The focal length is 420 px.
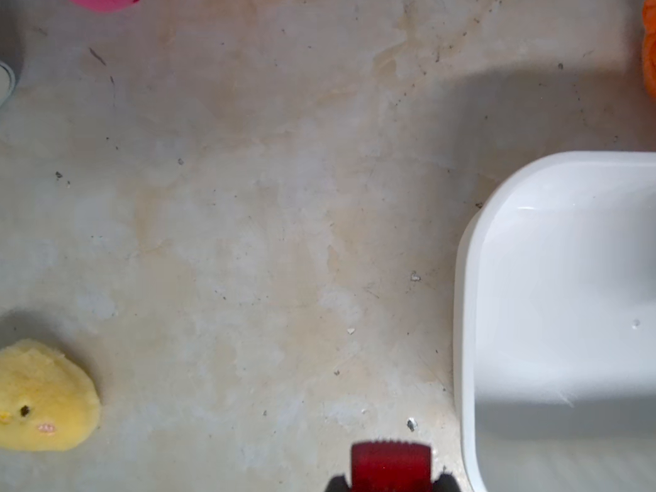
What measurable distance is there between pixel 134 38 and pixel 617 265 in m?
0.29

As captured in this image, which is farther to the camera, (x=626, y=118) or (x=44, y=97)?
(x=44, y=97)

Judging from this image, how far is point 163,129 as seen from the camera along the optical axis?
24.7cm

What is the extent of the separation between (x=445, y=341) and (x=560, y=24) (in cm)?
18.4

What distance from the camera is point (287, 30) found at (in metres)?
0.24

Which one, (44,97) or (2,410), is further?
(44,97)

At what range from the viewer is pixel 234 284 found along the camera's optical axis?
0.802 ft

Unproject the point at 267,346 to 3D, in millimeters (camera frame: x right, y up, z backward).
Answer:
(-31, -53, -243)

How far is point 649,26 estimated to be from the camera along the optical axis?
195 millimetres

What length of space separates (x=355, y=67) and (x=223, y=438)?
20.5 cm

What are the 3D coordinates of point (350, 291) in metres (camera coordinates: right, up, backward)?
(0.014, -0.024, -0.238)

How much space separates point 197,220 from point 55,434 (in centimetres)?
11.6

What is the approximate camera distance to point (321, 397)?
240 mm

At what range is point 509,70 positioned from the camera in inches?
9.03

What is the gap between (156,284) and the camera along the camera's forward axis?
24.8cm

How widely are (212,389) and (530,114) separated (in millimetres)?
230

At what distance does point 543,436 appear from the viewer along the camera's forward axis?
22.6 centimetres

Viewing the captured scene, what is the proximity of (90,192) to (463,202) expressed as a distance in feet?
0.66

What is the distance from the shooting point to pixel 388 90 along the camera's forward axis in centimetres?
23.6

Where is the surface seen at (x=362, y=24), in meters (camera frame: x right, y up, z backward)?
(0.021, 0.115, -0.237)
